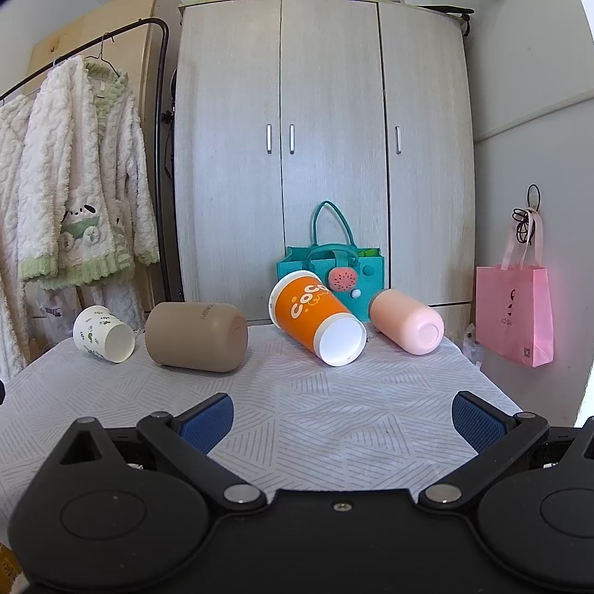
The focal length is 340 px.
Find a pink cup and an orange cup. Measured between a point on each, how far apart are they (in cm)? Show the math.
Pink cup: at (406, 327), depth: about 38.4 cm
Orange cup: at (317, 315), depth: about 37.3 cm
Difference across the image: about 10.2 cm
Depth difference = 38.4 - 37.3 = 1.1 cm
Straight-line distance = sqrt(difference across the image^2 + depth difference^2) = sqrt(10.2^2 + 1.1^2) = 10.3 cm
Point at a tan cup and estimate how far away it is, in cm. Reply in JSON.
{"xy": [196, 336], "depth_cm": 32.9}
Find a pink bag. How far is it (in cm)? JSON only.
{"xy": [515, 315], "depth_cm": 86.8}
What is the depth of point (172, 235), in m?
1.03
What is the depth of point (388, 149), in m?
1.03
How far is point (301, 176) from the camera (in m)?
1.00
